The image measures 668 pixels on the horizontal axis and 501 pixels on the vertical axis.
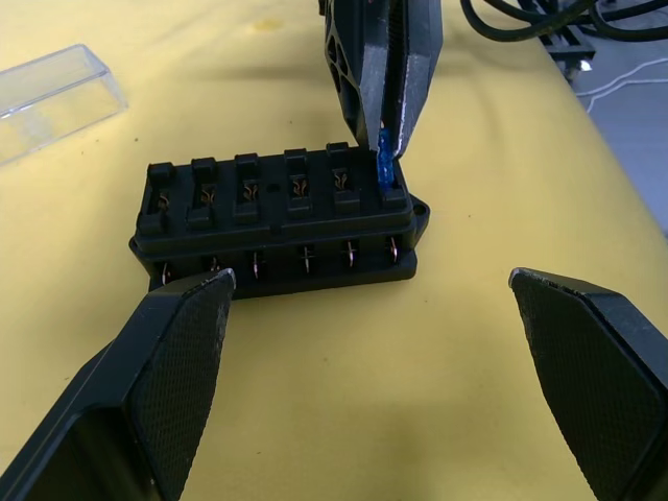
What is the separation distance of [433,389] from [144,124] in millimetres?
168

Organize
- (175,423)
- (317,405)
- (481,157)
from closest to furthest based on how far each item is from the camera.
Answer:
(175,423), (317,405), (481,157)

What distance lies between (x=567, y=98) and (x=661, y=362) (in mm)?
180

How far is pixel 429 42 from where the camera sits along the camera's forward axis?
4.98 inches

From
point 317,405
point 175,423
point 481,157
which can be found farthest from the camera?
point 481,157

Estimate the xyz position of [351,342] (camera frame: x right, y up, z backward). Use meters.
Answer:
(0.005, -0.029, -0.129)

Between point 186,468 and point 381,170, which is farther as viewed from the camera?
point 381,170

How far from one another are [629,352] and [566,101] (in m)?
0.177

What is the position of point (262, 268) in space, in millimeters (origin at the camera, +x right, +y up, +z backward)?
(-24, -6, -135)

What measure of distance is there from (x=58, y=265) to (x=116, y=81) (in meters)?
0.104

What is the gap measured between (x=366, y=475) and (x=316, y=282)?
2.30 inches

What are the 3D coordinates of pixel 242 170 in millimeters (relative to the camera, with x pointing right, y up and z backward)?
(-31, 27, -139)

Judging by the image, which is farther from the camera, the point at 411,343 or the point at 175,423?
the point at 411,343

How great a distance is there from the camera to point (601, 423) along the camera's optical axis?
2.65 inches

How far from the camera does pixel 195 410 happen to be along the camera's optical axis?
0.076 m

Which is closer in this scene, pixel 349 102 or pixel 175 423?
pixel 175 423

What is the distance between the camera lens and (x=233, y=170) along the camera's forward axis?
14.2 cm

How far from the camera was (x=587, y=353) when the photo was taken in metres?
0.072

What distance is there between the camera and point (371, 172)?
0.445 ft

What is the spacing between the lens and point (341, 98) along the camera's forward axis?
14.4cm

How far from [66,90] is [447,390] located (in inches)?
8.24

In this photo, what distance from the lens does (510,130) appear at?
0.186 meters

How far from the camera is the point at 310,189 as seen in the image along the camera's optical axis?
0.134m
